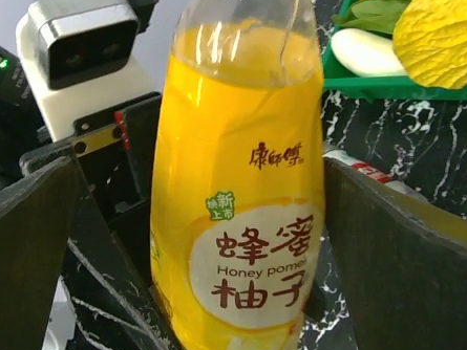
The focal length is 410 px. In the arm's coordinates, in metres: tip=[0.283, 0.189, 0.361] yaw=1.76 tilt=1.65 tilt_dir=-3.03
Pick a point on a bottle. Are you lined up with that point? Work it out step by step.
Bottle: pixel (238, 182)
Spot straight below the gripper: (199, 170)
Error right in the image ~ 0.027 m
Error up in the image ~ -0.025 m
Image right, in the arm's axes = (cos(yaw), sin(yaw)) = (cos(1.76), sin(1.76)) = (-0.188, 0.982)
Image up, in the arm's axes = (-sin(yaw), cos(yaw)) = (-0.982, -0.188)
Move = error right * image right + error up * image up = 0.027 * (-0.188, 0.982) + (-0.025) * (-0.982, -0.188) = (0.019, 0.031) m
Goal = tip + move = (0.283, 0.189) + (0.019, 0.031) = (0.302, 0.220) m
Length of the move = sqrt(0.019**2 + 0.031**2) = 0.036 m
Lined up (within 0.02 m)? 0.036 >= 0.02, so no
